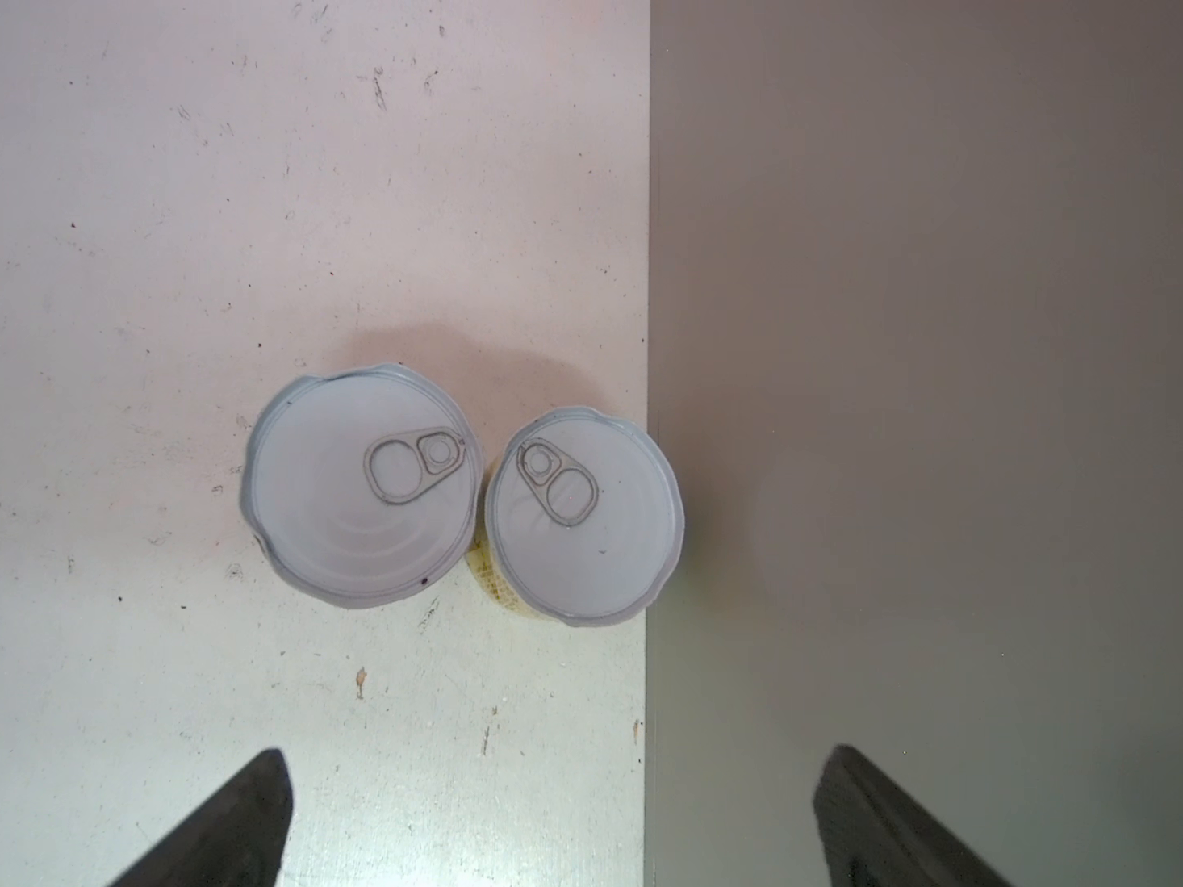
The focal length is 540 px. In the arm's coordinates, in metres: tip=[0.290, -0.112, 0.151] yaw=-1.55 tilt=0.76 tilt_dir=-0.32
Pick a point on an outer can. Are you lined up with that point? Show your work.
Outer can: at (361, 486)
Where the gripper would land if lowered vertically: (443, 690)
Offset right in the picture: about -0.037 m
Offset up in the picture: about 0.066 m
Picture right, in the arm's axes = (cos(yaw), sin(yaw)) = (cos(-1.55), sin(-1.55)) = (0.021, -1.000)
Picture up, in the arm's axes = (-sin(yaw), cos(yaw)) = (1.000, 0.021)
Move = offset right * picture right + offset up * picture up = -0.037 * (0.021, -1.000) + 0.066 * (1.000, 0.021) = (0.065, 0.038) m
New position = tip + move = (0.290, -0.112) + (0.065, 0.038) = (0.355, -0.074) m
Length of the move = sqrt(0.065^2 + 0.038^2) = 0.075 m
Lined up (within 0.02 m)? 0.075 >= 0.02, so no
